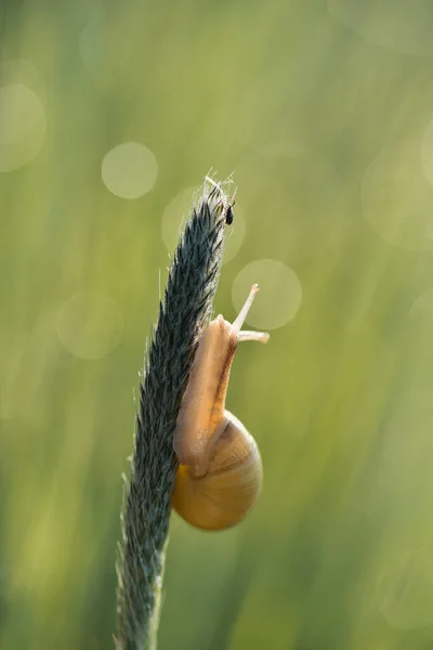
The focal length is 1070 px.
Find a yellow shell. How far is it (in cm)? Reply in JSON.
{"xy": [221, 481], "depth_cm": 14.8}
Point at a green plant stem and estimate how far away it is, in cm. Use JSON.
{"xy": [163, 418], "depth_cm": 12.3}
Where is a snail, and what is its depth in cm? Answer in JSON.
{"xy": [215, 433], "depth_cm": 14.7}
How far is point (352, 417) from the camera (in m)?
0.174
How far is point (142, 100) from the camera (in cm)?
19.3
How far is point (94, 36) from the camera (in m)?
0.191
